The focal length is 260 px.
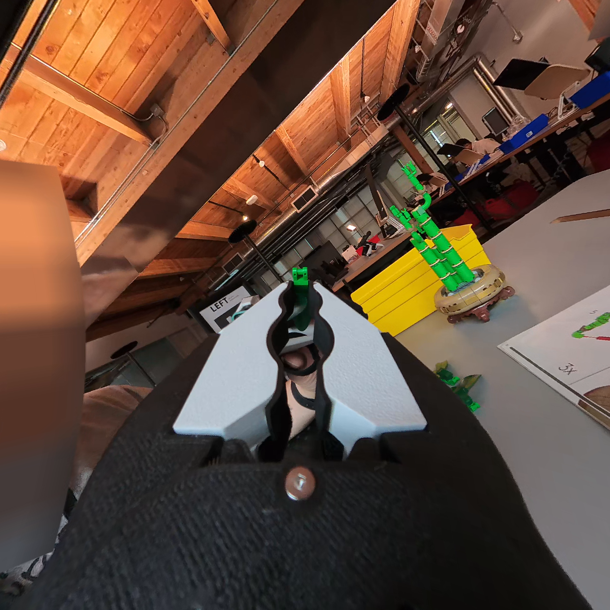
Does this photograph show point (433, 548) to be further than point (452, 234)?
No

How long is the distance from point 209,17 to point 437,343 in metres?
3.193

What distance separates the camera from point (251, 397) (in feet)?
0.234

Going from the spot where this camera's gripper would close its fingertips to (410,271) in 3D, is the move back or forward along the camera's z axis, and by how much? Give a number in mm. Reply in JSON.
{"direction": "forward", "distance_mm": 340}

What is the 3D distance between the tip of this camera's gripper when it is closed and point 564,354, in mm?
261

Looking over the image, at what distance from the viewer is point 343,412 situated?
0.224 feet

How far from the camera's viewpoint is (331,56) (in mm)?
2418

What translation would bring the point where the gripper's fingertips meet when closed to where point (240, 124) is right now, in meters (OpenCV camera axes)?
(-0.682, -1.885, 2.541)

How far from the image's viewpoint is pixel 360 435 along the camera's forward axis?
0.066 m

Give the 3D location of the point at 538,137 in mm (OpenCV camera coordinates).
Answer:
(1742, -1245, 1905)

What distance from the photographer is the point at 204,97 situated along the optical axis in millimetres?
2700

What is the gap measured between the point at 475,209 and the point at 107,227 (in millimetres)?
4415

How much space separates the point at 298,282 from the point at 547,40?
286.02 inches

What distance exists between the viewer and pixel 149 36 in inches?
88.41

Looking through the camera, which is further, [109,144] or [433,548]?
[109,144]

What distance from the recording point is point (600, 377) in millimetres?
197

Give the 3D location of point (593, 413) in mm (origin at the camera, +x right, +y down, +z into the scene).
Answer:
(203, 76, 180)

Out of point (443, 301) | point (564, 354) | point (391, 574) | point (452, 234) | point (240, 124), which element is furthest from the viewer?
point (240, 124)

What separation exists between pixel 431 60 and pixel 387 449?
6.469 meters

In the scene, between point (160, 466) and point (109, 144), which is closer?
point (160, 466)

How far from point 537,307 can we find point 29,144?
3.721 metres

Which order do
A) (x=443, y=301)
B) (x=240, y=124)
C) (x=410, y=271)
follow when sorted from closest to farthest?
1. (x=443, y=301)
2. (x=410, y=271)
3. (x=240, y=124)

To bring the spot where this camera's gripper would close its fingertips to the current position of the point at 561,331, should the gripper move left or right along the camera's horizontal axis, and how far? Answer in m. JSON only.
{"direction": "right", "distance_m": 0.262}

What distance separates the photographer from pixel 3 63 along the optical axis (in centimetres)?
168.7

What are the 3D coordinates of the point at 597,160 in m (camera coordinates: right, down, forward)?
(2.682, -1.324, 2.347)

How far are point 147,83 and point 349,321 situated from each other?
144.75 inches

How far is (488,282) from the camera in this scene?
1.143ft
